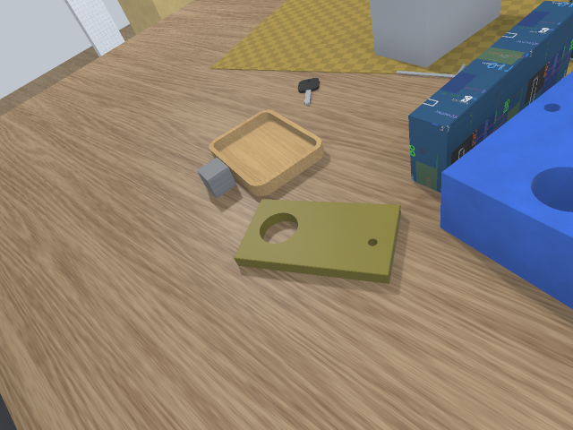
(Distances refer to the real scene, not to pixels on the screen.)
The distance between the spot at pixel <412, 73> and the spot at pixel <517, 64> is 0.165 m.
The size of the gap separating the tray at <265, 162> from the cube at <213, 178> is 0.005 m.
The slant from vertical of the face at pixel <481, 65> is 90°.
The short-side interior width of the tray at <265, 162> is 0.079 m.
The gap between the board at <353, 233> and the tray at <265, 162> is 0.016 m.
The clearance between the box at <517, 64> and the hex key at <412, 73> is 0.057 m.
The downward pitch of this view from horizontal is 44°.
